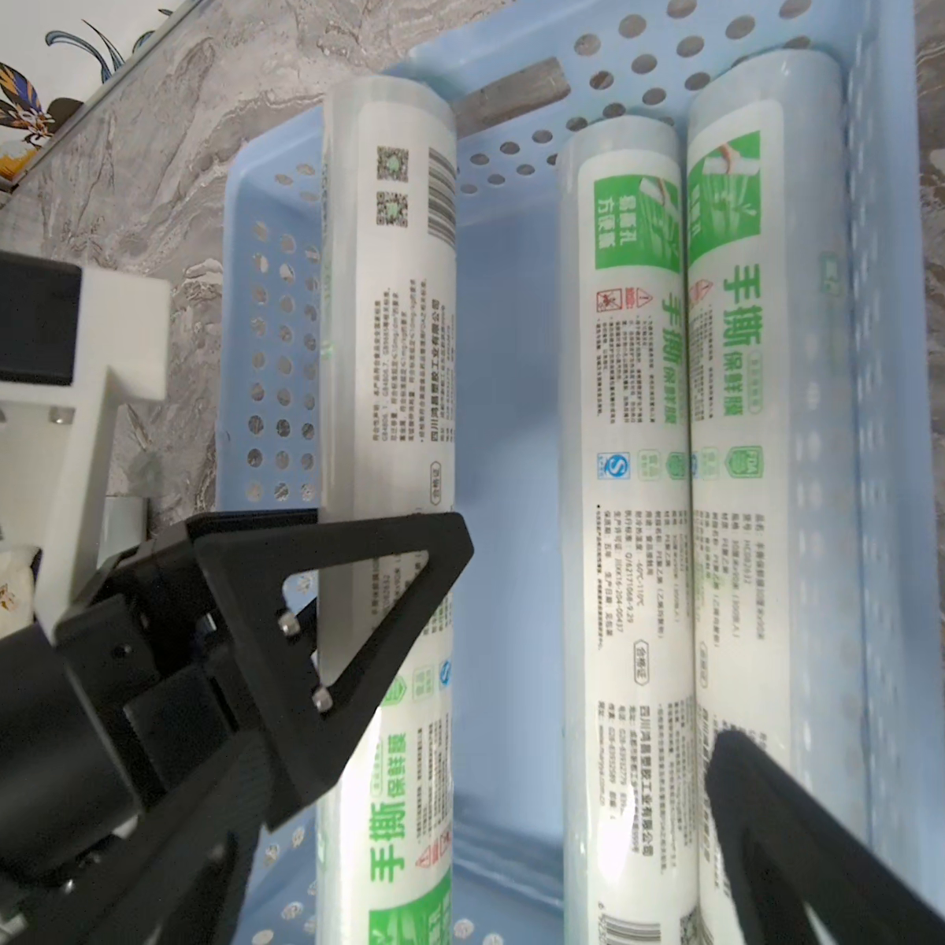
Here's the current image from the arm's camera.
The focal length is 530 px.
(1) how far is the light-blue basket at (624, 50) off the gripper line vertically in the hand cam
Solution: Up by 12.4 cm
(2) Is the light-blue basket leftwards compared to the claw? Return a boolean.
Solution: False
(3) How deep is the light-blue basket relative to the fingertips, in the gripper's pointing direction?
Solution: Roughly 15.5 cm
